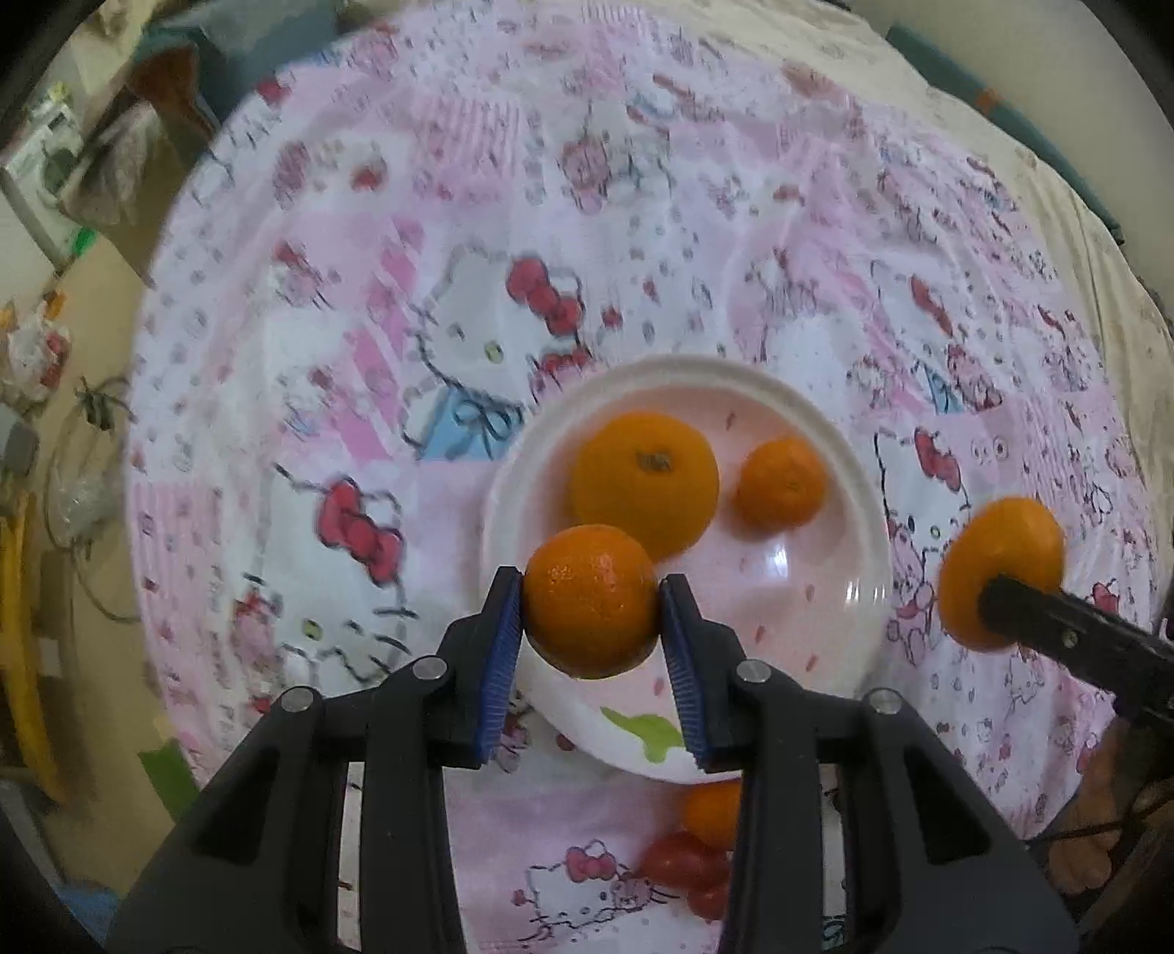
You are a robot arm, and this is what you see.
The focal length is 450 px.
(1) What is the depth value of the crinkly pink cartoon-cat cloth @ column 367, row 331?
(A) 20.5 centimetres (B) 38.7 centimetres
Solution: (A)
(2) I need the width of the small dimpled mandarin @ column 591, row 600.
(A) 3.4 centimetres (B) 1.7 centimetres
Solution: (A)
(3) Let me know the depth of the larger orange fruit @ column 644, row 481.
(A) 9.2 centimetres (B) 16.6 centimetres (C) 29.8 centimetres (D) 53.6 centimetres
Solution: (B)
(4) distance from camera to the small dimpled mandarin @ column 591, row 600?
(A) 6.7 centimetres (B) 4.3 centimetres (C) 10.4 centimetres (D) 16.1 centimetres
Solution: (C)
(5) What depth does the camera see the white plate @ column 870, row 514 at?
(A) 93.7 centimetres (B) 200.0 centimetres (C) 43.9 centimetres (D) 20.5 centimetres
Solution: (D)
